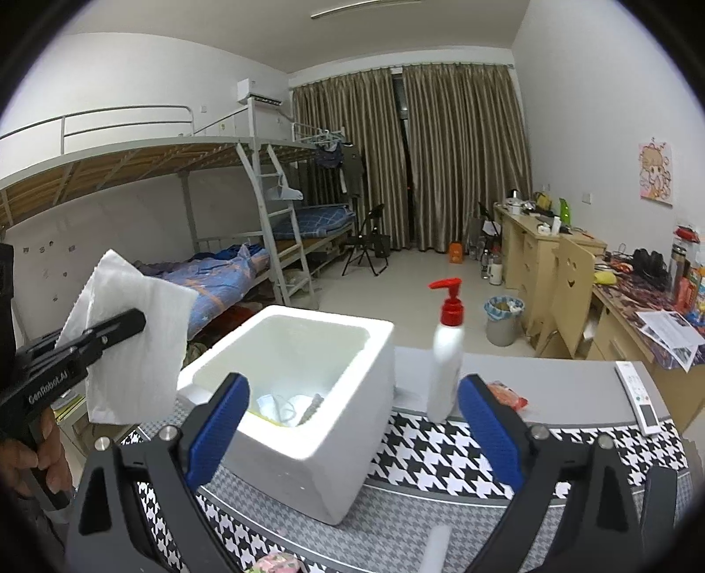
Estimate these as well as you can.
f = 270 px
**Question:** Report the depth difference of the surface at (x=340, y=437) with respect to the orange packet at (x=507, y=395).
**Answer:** -143 mm

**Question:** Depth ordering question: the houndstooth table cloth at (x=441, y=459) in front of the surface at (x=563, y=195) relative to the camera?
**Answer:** yes

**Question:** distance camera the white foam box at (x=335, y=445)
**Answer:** 176 mm

